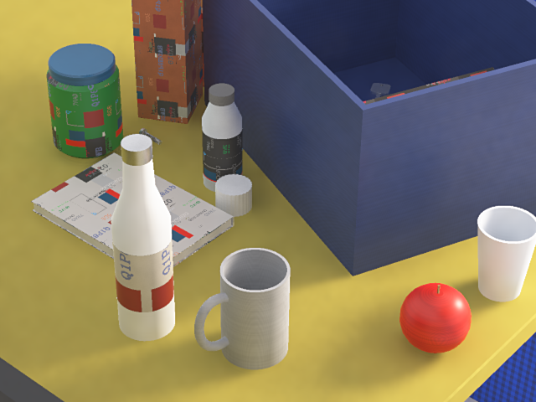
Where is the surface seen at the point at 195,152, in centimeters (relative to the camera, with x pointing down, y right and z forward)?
(-6.2, -9.2, 166.6)

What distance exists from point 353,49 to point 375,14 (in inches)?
2.24

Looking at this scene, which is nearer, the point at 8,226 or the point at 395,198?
the point at 395,198

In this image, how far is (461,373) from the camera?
4.417 feet

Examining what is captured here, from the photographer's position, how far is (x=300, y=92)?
4.816 ft

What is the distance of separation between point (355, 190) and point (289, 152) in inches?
6.22

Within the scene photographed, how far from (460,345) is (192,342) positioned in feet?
0.924

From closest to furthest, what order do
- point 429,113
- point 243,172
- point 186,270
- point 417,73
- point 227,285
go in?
1. point 227,285
2. point 429,113
3. point 186,270
4. point 243,172
5. point 417,73

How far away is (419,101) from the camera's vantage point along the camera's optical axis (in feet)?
4.493

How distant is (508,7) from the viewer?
61.89 inches

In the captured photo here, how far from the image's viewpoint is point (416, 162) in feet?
4.649

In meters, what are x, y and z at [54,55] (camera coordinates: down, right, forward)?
(-0.179, -0.262, 1.616)

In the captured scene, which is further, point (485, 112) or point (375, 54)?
point (375, 54)

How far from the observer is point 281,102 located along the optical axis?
1522mm

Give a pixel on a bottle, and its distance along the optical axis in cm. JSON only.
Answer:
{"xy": [142, 247], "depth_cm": 130.7}

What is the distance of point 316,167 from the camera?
4.862 ft

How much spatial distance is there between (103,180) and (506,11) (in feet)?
1.727

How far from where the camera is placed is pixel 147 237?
4.268ft
